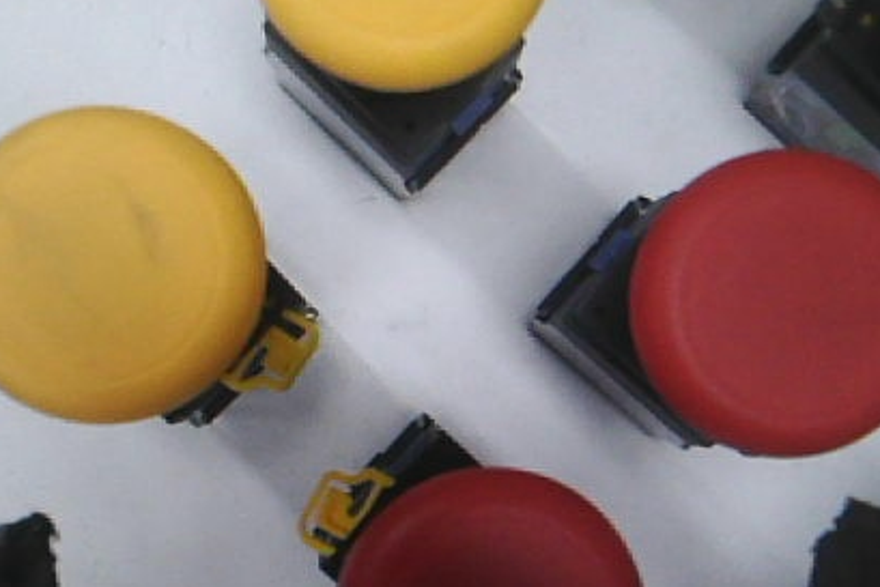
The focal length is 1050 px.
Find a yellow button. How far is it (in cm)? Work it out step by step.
Position in the image: (104, 269)
Edges: (103, 108), (103, 420)
Apparent span = 420 − 108 = 312 px
Actual span ≈ 3.7 cm
Depth = focal length × actual span / apparent span = 1050 × 3.7 / 312 = 12.5 cm
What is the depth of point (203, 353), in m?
0.13
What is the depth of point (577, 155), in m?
0.20
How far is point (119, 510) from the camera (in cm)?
19.6
